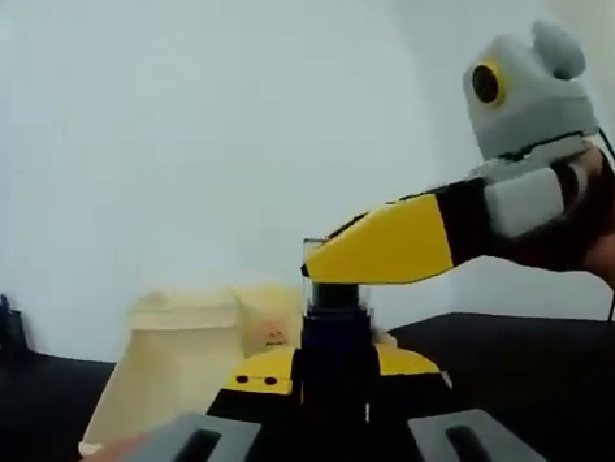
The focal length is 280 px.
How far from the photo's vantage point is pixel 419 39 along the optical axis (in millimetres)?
658

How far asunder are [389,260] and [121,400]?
0.22 meters

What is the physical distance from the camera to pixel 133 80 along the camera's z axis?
0.47 metres

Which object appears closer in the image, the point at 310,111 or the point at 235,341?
the point at 235,341

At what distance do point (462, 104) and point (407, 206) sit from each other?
0.70m

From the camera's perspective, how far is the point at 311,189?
581mm

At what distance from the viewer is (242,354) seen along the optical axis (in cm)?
29.3

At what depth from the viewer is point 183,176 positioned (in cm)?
49.8

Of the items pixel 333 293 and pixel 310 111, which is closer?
pixel 333 293

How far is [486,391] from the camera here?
9.72 inches

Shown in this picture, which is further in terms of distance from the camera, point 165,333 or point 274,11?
point 274,11

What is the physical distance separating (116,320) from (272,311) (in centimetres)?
32.0

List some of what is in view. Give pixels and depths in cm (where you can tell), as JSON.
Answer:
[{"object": "pen holder", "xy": [4, 329]}, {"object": "dark cosmetic bottle", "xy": [336, 329], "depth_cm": 10.7}, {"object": "black table", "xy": [518, 355], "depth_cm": 30.5}]

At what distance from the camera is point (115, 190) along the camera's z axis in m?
0.45

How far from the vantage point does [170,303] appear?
1.158ft

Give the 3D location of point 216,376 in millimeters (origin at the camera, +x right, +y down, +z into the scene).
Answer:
(-109, 169, 278)

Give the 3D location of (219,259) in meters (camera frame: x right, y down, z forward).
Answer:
(-0.168, 0.054, 0.504)

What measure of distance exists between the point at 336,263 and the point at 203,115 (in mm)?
555
